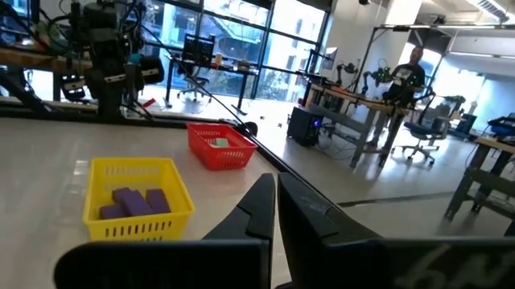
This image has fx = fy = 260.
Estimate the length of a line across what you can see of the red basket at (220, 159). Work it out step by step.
True size ≈ 15.7 cm
Edge pixels: (189, 146), (256, 146)
Size in the image = 256 - 189 = 67 px
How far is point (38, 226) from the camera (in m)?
0.304
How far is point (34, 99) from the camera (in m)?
0.582
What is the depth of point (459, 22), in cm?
439.4
